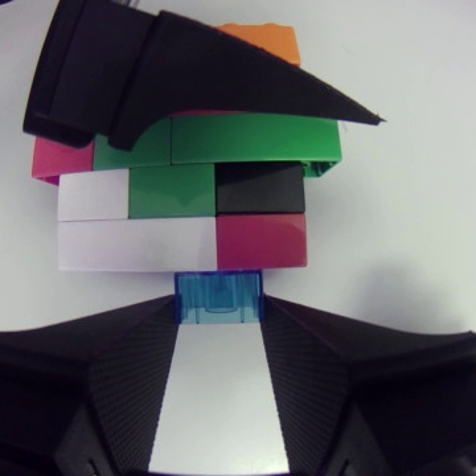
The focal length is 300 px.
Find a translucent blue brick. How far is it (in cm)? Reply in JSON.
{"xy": [218, 296], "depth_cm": 10.1}
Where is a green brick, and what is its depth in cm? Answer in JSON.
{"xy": [172, 189], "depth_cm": 10.6}
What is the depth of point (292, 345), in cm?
7.0
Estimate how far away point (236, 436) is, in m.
0.117
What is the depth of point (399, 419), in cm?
3.1
